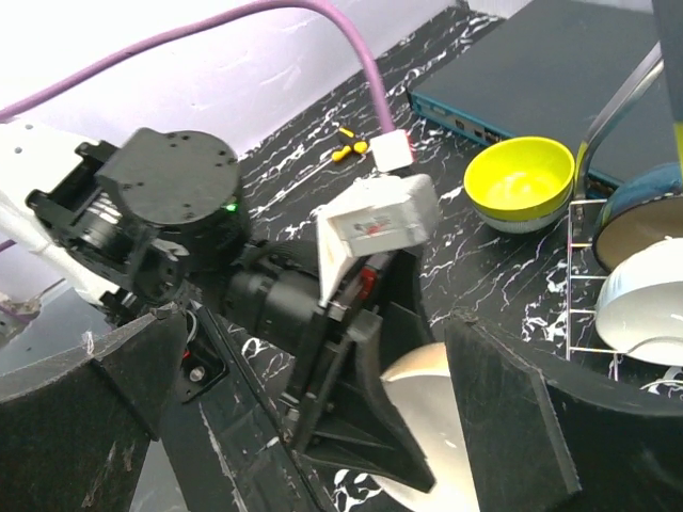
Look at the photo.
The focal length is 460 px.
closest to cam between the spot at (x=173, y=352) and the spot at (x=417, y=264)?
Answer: spot at (x=173, y=352)
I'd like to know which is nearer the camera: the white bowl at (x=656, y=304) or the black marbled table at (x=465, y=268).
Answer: white bowl
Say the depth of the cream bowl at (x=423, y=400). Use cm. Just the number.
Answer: 25.6
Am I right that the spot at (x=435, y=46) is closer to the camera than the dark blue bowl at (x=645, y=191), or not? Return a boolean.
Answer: false
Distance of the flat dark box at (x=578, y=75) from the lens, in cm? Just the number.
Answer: 61.7
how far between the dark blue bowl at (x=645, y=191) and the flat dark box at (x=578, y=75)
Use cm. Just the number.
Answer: 33.1
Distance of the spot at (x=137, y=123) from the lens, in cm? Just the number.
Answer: 72.1
